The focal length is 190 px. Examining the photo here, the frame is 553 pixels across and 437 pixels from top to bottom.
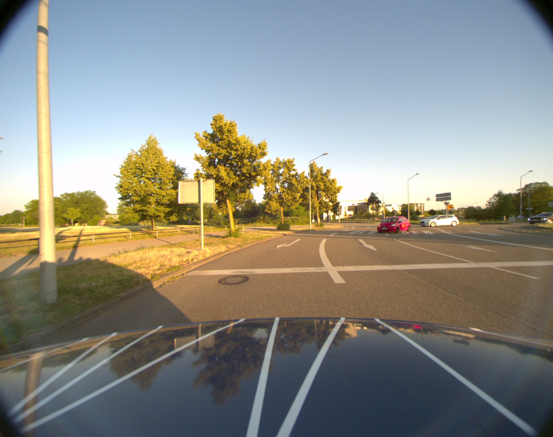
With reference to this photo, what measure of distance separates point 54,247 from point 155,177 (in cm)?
789

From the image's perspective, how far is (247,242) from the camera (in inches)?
519

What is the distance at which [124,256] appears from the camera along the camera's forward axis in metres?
8.64

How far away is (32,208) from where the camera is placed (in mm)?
3397

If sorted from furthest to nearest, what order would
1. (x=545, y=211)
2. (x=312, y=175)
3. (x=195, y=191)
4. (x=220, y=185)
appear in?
1. (x=545, y=211)
2. (x=312, y=175)
3. (x=220, y=185)
4. (x=195, y=191)

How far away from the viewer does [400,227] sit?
17.0 metres

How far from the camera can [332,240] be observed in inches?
519

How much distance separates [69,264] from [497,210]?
74.4 meters

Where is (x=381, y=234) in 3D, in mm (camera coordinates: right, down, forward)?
(8669, 1169, 16158)

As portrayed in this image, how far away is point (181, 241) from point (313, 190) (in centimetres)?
2057

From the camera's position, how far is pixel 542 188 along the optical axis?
248 ft

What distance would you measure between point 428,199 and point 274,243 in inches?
1956

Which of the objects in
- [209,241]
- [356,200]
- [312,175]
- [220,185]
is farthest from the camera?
[356,200]

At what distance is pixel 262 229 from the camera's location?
2728 centimetres

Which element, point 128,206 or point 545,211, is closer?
point 128,206

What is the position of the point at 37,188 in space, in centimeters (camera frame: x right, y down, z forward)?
(-424, -57, 343)

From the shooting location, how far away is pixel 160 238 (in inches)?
636

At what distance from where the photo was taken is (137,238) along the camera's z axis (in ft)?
52.4

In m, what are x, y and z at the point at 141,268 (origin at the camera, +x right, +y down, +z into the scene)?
(-4.55, 1.60, 6.48)

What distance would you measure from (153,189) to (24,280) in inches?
476

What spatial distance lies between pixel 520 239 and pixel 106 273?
19.5m

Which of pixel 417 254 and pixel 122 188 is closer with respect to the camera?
pixel 417 254

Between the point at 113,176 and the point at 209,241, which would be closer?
the point at 209,241
